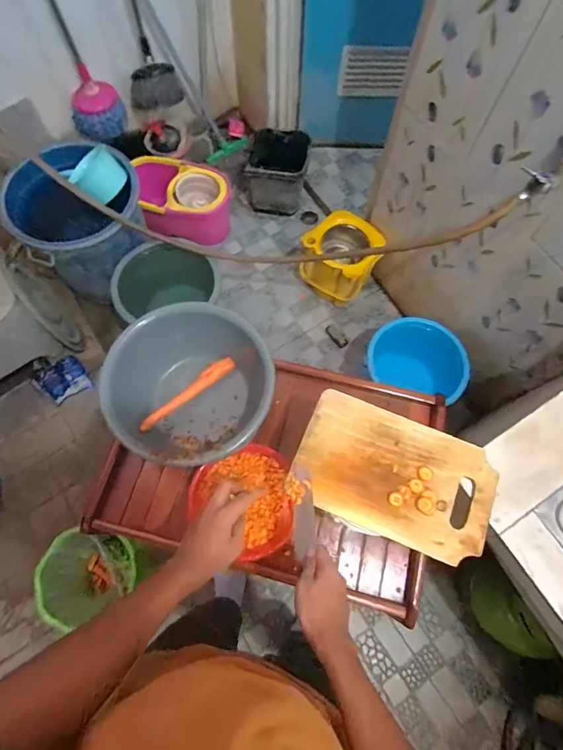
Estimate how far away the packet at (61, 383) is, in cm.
143.6
